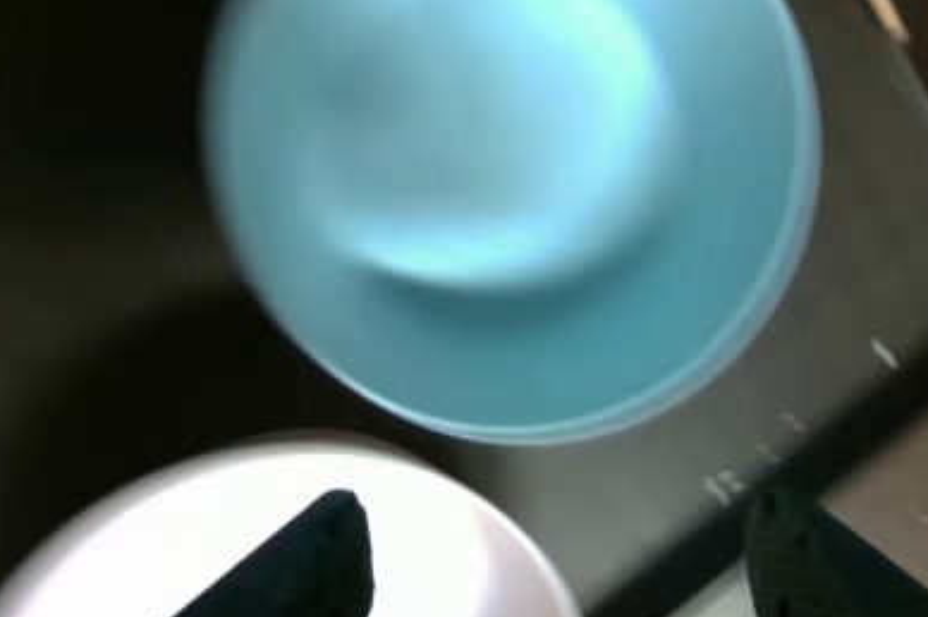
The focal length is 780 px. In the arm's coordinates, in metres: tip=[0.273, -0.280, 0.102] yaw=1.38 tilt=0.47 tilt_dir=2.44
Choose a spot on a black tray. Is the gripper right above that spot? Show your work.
Black tray: at (32, 347)
Spot straight below the gripper: (468, 406)
Offset right in the image ≈ -0.094 m
Offset up in the image ≈ 0.007 m
Image right, in the arm's axes = (cos(yaw), sin(yaw)) = (cos(1.38), sin(1.38)) = (0.190, 0.982)
Image up, in the arm's axes = (-sin(yaw), cos(yaw)) = (-0.982, 0.190)
Move = offset right × image right + offset up × image up = -0.094 × (0.190, 0.982) + 0.007 × (-0.982, 0.190) = (-0.025, -0.091) m
New position = tip + move = (0.273, -0.280) + (-0.025, -0.091) = (0.248, -0.371) m
Distance to move = √((-0.025)² + (-0.091)²) = 0.094 m
Lined up (within 0.02 m)? 0.094 ≥ 0.02, so no
